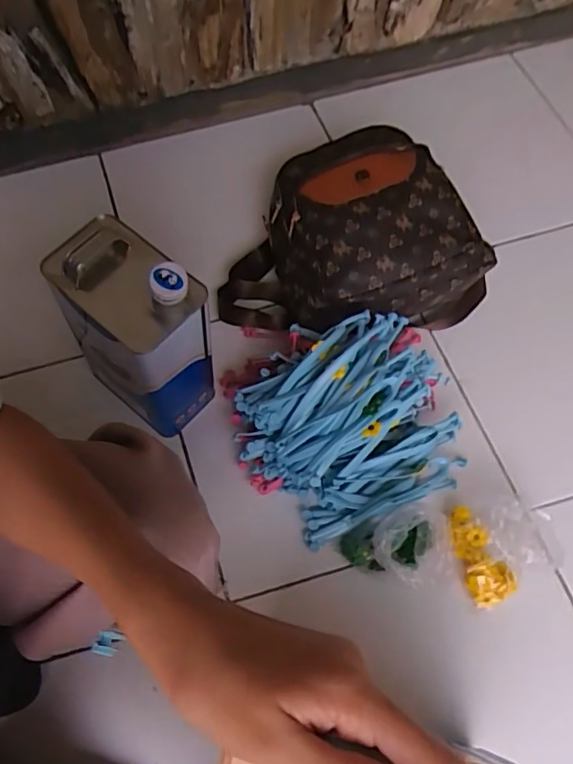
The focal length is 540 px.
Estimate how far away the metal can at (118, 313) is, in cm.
65.8
